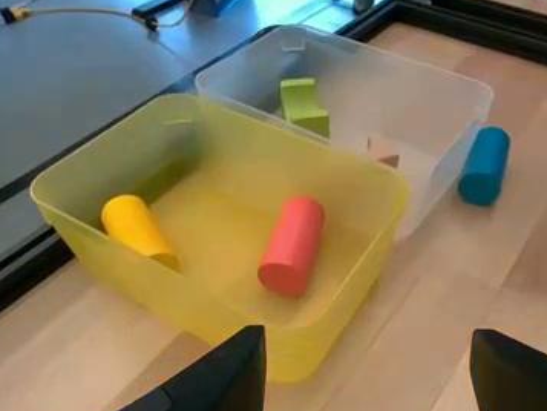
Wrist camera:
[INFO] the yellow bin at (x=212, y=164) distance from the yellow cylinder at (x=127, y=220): 3.2 in
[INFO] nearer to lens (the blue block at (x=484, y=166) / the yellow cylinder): The yellow cylinder
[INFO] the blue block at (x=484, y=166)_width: 1.1 in
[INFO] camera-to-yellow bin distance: 14.2 in
